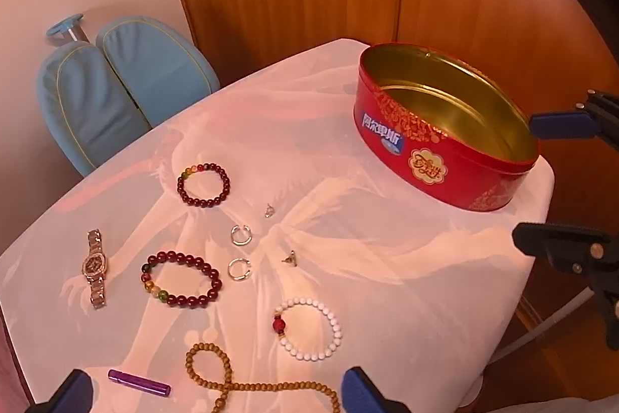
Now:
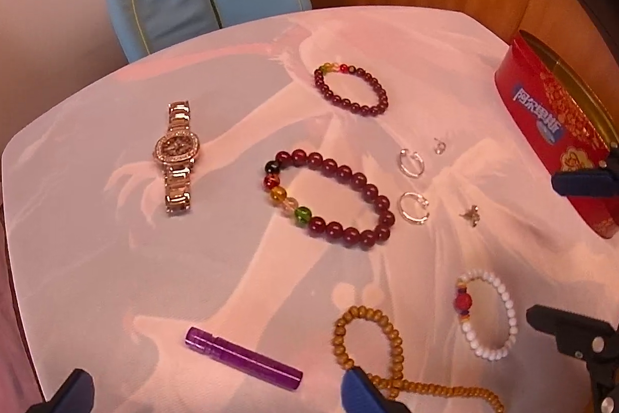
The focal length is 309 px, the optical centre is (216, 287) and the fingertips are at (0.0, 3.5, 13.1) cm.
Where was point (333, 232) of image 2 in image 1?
[180, 302]
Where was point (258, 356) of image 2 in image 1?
[147, 380]
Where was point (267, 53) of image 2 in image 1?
[149, 168]
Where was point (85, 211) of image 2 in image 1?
[51, 311]
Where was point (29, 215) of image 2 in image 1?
[18, 317]
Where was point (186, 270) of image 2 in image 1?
[106, 339]
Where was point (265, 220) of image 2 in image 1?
[145, 301]
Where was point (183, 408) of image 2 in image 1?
out of view
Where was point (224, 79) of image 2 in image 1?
[121, 201]
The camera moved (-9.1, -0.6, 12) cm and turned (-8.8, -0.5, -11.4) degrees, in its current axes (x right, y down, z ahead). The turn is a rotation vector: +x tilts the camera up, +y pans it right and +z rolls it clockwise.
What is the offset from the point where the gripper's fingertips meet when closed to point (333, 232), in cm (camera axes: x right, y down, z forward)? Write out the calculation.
Match in image 1: (180, 302)
Lens distortion: small
With the camera's turn undone = (180, 302) rotated by (8.8, 0.5, 11.4) degrees = (185, 248)
Disparity in x = 185 - 333 = -148 px
Pixels from centre = 185 - 216 = -31 px
Depth = (focal length × move right - pixels from centre × move ahead) / disparity = (309 × (-9.1) - (-31) × 12) / (-148) = (-2811.9 - (-372)) / (-148) = -2439.9 / (-148) = 16.5 cm
Right of the camera ≈ 6.6 cm
Down from the camera ≈ -3.1 cm
From the fingertips = (right, down, depth) - fingertips = (6.6, -3.1, 16.5) - (0.0, 3.5, 13.1) = (6.6, -6.6, 3.4) cm
Between the fingers? no
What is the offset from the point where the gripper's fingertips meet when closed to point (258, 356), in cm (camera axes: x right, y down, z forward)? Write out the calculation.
Match in image 1: (147, 380)
Lens distortion: too large to triangulate
Estimated depth ≈ 14.6 cm
Right of the camera = (x - centre x) × depth / focal length = (258 - 216) × 14.6 / 309 = 2.0 cm
Down from the camera = (y - centre y) × depth / focal length = (356 - 287) × 14.6 / 309 = 3.3 cm
From the fingertips = (right, down, depth) - fingertips = (2.0, 3.3, 14.6) - (0.0, 3.5, 13.1) = (2.0, -0.2, 1.5) cm
Between the fingers? no
